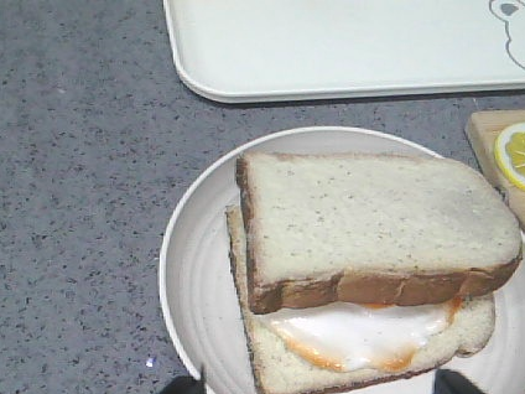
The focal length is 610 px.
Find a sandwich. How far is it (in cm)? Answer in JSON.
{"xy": [370, 260], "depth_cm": 27.4}
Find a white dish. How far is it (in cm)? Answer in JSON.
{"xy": [258, 50], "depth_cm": 41.4}
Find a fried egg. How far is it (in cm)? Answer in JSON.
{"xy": [341, 337], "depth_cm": 28.8}
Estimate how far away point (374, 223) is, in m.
0.29
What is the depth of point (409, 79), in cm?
42.3
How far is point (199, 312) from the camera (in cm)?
30.1
